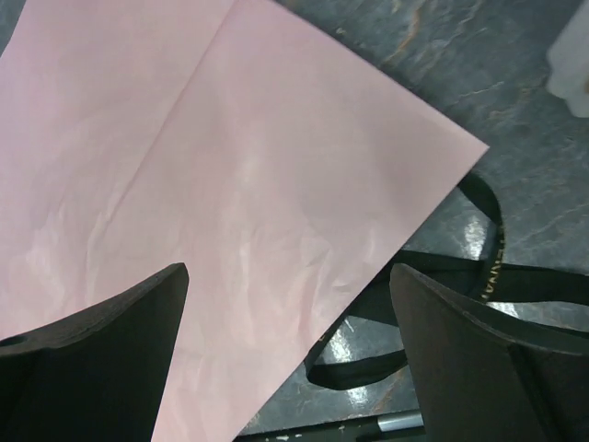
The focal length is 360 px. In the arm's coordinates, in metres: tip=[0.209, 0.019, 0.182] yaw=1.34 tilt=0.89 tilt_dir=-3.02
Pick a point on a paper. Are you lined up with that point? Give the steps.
Paper: at (237, 149)
Where the gripper would land if it went straight down: (362, 239)
Gap right in the image ≈ -0.117 m
Gap up in the image ≈ 0.079 m
Image right, in the arm's axes = (cos(yaw), sin(yaw)) = (cos(1.34), sin(1.34)) = (0.229, 0.973)
Image up, in the arm's axes = (-sin(yaw), cos(yaw)) = (-0.973, 0.229)
Move = gap right * image right + gap up * image up = -0.117 * (0.229, 0.973) + 0.079 * (-0.973, 0.229) = (-0.104, -0.096) m
Goal = tip + move = (0.209, 0.019) + (-0.104, -0.096) = (0.105, -0.077) m
Distance to move = sqrt((-0.104)^2 + (-0.096)^2) = 0.142 m
Lined up (within 0.02 m)? 0.142 >= 0.02, so no
